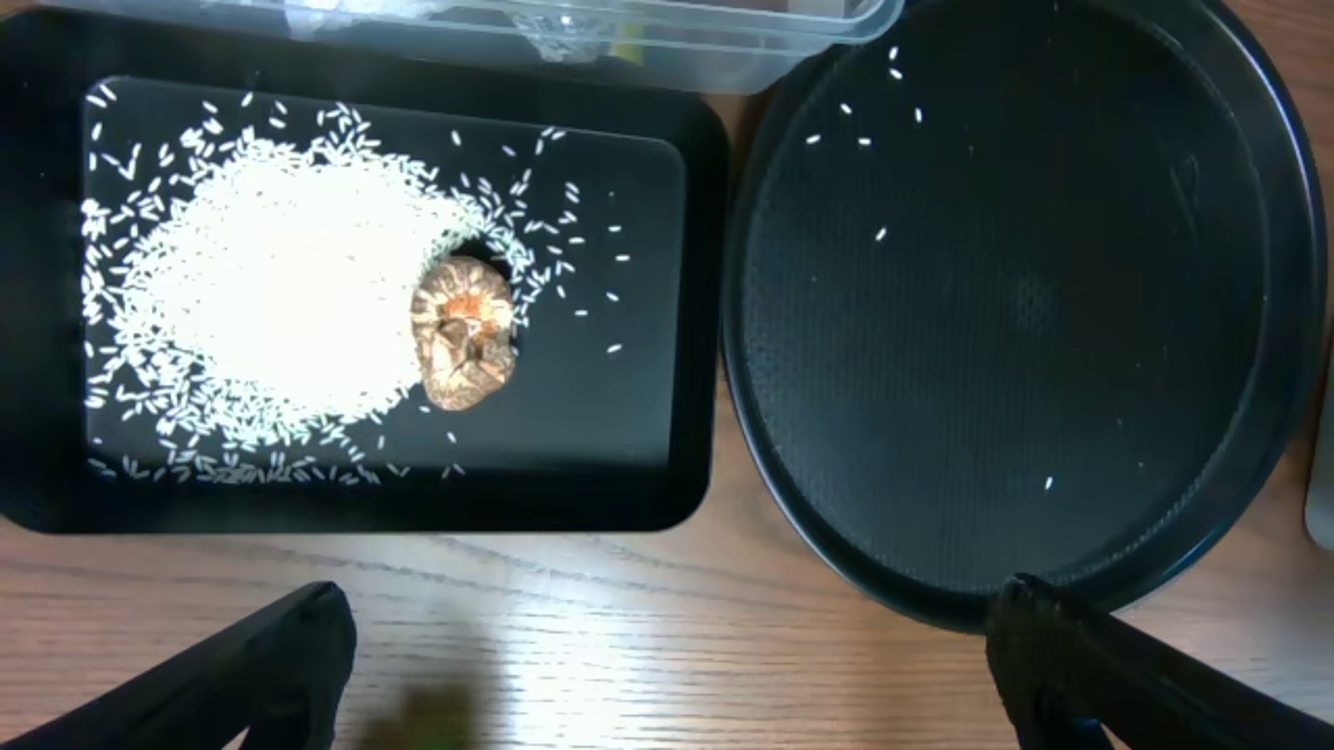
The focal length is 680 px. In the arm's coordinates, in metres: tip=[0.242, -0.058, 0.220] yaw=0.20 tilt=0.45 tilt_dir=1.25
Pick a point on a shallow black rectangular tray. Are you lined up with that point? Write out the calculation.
Shallow black rectangular tray: at (586, 444)
Going straight down, the gripper lands at: (558, 413)
Offset right in the image ≈ 0.014 m
Offset up in the image ≈ -0.015 m
Image right, in the arm's axes = (cos(yaw), sin(yaw)) = (cos(0.20), sin(0.20)) = (0.980, 0.199)
Image up, in the arm's axes = (-sin(yaw), cos(yaw)) = (-0.199, 0.980)
Move = offset right × image right + offset up × image up = 0.014 × (0.980, 0.199) + (-0.015) × (-0.199, 0.980) = (0.017, -0.012) m
Target = tip + move = (0.242, -0.058) + (0.017, -0.012) = (0.259, -0.070) m
Length of the move = √(0.017² + (-0.012)²) = 0.021 m
Lined up (within 0.02 m)? 0.021 ≥ 0.02, so no
